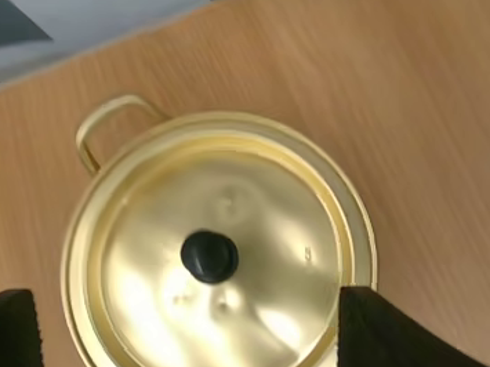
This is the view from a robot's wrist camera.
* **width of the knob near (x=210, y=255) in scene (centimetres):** 2.9
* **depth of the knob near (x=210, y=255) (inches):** 10.5
